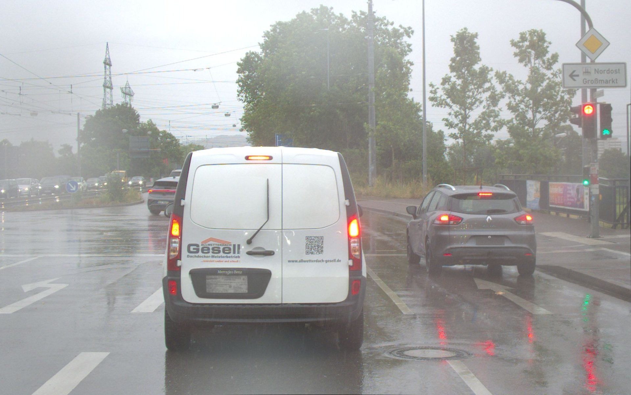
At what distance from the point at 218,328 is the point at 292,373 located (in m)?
0.72

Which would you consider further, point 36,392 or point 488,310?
point 488,310

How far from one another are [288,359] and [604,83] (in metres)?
19.0

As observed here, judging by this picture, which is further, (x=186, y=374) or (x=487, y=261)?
(x=487, y=261)

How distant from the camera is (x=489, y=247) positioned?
57.1 feet

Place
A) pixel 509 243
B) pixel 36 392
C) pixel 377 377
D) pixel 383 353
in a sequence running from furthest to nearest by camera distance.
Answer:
pixel 509 243 > pixel 383 353 > pixel 377 377 > pixel 36 392

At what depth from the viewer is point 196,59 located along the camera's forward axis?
935 cm

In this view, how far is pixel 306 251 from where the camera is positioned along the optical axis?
9.42 metres

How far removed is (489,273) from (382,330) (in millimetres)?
8477

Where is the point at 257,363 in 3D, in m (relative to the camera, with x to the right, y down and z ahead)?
(-0.46, 1.39, 9.27)

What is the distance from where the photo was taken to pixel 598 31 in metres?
26.7

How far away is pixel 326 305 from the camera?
30.8 feet

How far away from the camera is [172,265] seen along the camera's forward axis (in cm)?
942

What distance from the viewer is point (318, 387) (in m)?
9.27

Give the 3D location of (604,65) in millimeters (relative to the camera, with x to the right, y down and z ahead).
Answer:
(6864, -3013, 26594)

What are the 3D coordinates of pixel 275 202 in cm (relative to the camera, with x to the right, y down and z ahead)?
(-32, 7, 938)

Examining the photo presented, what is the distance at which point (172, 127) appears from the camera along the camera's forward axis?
9377mm

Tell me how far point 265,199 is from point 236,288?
2.51 ft

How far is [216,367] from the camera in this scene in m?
9.29

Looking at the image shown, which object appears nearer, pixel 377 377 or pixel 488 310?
pixel 377 377

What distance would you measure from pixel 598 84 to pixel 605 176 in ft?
7.17

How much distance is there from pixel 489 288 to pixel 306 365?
8.53 m

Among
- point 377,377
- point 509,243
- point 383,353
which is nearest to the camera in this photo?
point 377,377
